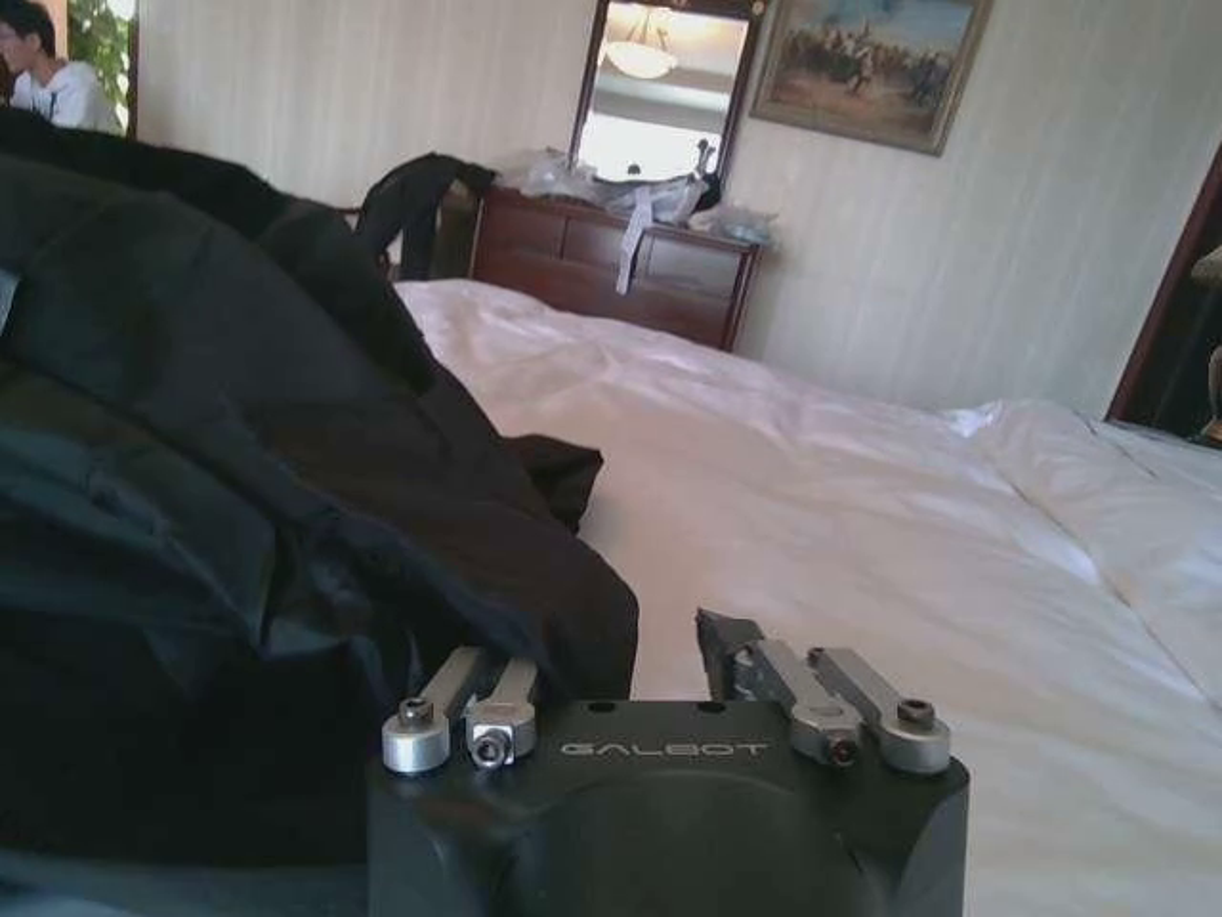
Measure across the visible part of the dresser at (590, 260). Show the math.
Real size ≈ 115.0 cm
Edge pixels: (477, 233), (746, 299)
Apparent size = √((746 − 477)² + (299 − 233)²) = 277 px
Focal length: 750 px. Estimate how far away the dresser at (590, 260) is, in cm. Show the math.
Depth = focal length × real size ÷ apparent size = 750 × 115.0 ÷ 277 = 311.4 cm
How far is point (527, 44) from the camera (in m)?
3.338
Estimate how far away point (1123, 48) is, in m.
2.829
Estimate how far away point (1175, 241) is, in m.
2.933
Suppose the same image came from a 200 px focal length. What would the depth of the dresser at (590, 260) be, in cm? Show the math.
Depth = focal length × real size ÷ apparent size = 200 × 115.0 ÷ 277 = 83.0 cm
